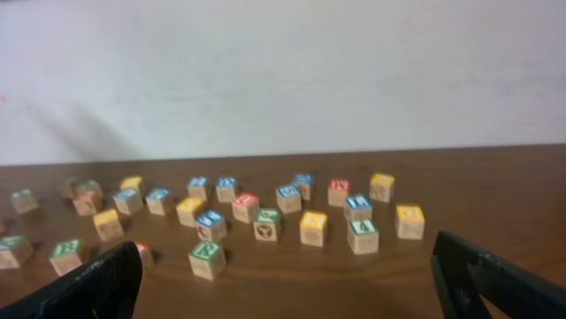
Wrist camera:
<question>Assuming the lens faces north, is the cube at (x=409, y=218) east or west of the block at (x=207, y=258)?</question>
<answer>East</answer>
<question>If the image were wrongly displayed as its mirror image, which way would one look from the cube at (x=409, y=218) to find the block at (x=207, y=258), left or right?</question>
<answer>Right</answer>
